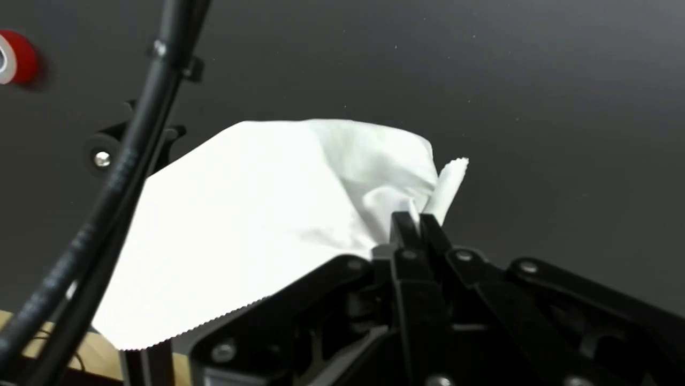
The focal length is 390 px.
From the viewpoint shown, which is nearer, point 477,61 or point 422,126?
point 477,61

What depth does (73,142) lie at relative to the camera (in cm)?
43.9

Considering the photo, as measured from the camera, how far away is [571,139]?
1.241ft

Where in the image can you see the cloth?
(229, 231)

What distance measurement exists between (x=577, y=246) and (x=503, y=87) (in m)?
0.19

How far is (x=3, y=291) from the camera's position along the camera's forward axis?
0.53 meters

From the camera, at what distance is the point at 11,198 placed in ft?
1.56

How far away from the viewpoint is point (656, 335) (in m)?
0.09

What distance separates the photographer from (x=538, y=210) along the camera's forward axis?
1.338ft

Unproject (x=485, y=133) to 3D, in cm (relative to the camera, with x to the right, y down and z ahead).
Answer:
(13.8, -6.0, 38.5)

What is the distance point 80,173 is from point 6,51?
137 millimetres

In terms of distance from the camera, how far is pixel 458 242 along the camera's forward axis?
16.96 inches

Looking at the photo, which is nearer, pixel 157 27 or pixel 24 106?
pixel 157 27

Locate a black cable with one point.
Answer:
[123,177]

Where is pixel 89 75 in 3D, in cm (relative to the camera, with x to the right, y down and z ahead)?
(-26.5, -12.4, 40.9)

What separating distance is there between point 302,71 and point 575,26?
248mm

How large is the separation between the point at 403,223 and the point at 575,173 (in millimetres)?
315

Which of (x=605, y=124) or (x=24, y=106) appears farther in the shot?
(x=24, y=106)

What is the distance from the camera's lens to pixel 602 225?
1.335 ft
